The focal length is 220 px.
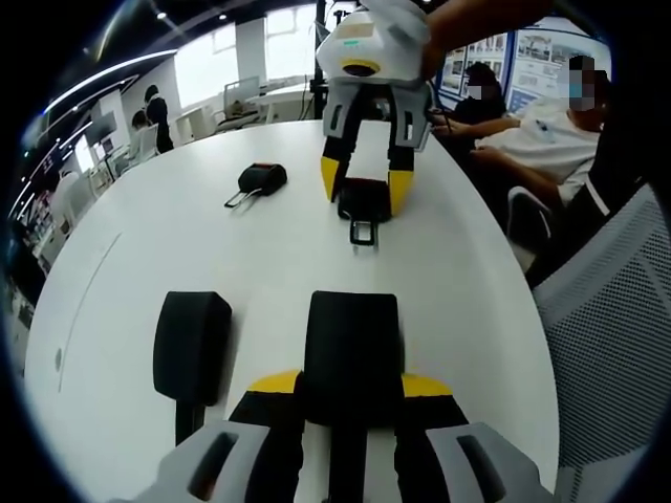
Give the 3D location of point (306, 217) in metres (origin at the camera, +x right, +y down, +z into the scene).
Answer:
(-0.039, -0.053, 0.216)

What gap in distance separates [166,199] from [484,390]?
1.540 ft

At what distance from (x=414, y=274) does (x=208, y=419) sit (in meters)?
0.186

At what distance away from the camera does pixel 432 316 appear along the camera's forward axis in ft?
0.484

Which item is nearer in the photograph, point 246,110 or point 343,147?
point 343,147

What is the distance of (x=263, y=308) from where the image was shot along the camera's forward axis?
0.152m

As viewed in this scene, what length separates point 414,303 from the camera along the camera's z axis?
0.155m

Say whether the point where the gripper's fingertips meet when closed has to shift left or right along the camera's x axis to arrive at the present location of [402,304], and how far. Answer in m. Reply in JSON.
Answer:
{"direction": "right", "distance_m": 0.037}

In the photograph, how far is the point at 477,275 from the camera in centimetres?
17.1

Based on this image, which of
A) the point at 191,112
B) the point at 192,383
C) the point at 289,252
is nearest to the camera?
the point at 192,383

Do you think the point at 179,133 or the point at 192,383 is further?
the point at 179,133

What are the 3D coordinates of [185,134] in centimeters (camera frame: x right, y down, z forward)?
(-294.7, -248.2, 268.6)

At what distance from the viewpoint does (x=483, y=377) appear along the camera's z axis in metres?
0.116

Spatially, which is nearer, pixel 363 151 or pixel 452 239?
pixel 452 239

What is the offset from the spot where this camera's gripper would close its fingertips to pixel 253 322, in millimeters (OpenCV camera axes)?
(-69, -21, 29)

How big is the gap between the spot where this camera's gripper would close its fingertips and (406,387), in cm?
3.8

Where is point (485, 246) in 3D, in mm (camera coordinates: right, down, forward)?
(143, -24, 193)

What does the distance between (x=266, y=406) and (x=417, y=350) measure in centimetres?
9.9

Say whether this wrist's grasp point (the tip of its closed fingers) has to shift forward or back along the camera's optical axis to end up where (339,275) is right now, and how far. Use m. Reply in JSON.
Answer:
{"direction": "forward", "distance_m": 0.055}

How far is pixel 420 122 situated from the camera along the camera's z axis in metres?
0.156

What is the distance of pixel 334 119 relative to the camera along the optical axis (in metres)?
0.182

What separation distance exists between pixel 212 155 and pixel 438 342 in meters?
0.522

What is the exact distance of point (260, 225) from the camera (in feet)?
0.686

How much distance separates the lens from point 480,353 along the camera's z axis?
127mm

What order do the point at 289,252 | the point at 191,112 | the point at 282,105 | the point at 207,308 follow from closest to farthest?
the point at 207,308, the point at 289,252, the point at 282,105, the point at 191,112

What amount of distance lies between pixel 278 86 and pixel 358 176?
3807 mm

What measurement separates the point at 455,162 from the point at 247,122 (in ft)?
7.416
